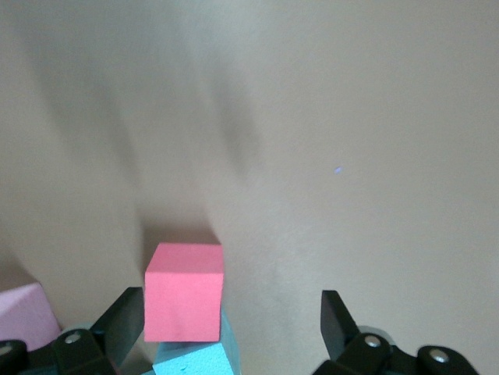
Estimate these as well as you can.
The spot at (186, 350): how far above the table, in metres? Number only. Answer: 0.075
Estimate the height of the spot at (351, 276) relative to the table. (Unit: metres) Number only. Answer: 0.000
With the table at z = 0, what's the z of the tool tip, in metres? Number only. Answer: 0.124
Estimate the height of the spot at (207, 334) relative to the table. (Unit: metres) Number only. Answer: 0.074
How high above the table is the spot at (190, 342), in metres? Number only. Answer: 0.066
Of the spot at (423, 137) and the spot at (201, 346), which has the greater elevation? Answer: spot at (201, 346)
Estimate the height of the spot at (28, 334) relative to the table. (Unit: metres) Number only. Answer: 0.032
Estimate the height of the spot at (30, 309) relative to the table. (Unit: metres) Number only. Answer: 0.020
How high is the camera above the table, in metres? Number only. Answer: 0.273
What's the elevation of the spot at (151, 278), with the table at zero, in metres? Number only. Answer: 0.069
